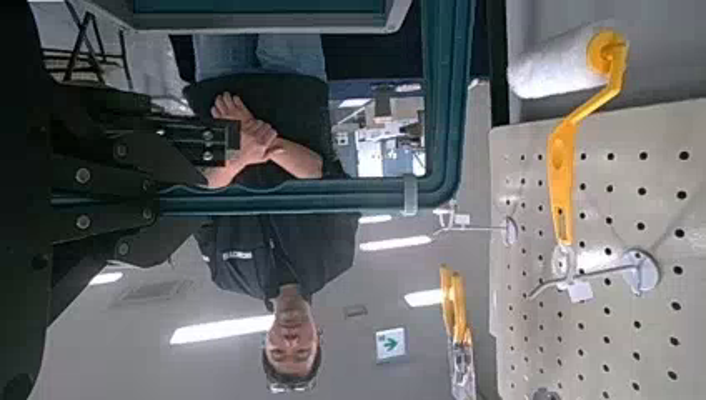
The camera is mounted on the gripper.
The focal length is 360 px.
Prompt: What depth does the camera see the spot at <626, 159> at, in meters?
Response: about 0.301 m

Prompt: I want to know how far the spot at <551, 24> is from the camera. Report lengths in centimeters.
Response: about 41.3 cm

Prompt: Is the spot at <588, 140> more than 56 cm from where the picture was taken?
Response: no

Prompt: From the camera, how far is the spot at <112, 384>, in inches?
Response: about 125.5 in

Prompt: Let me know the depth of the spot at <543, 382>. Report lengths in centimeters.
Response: about 43.2 cm

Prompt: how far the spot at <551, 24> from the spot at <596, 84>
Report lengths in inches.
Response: about 8.8 in

